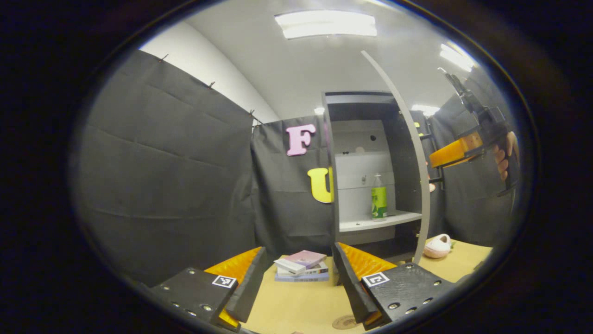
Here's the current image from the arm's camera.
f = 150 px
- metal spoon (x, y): No metal spoon in this image.
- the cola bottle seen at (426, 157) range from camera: Cola bottle not found.
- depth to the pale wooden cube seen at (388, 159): Pale wooden cube not found.
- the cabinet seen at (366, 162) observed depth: 0.8 m.
